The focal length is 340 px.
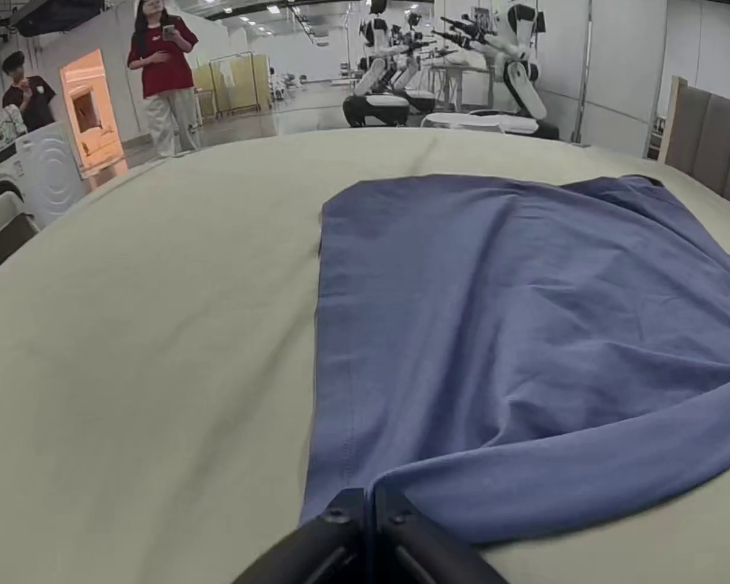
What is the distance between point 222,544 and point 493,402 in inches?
5.76

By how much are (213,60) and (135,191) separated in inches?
286.38

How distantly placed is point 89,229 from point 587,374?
72.8cm

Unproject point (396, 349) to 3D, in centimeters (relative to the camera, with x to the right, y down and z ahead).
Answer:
(1.9, 3.4, 20.1)

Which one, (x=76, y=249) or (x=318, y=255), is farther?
(x=76, y=249)

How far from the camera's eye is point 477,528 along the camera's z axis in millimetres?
104

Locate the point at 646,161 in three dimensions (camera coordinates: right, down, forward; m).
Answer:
(0.999, -0.515, 0.919)

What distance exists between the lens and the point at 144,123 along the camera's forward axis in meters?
5.242

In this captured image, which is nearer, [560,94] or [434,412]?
[434,412]

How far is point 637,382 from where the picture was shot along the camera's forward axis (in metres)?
0.156

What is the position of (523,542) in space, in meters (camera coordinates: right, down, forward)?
(0.065, 0.098, 0.103)

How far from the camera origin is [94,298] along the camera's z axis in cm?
28.6

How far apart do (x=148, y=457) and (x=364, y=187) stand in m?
0.362

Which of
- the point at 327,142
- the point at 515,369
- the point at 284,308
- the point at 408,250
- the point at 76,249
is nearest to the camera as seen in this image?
the point at 515,369

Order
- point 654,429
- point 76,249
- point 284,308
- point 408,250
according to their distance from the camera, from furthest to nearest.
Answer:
point 76,249 → point 408,250 → point 284,308 → point 654,429

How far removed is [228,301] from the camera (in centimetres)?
25.9

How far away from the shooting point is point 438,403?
0.163 meters

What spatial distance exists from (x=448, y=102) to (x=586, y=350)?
15.322 ft

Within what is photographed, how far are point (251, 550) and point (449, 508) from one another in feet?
0.276

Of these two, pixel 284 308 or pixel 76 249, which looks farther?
pixel 76 249

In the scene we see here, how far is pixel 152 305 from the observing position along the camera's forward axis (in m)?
0.264

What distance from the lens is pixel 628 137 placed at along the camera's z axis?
214.9 centimetres

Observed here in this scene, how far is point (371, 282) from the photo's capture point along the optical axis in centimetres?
26.2
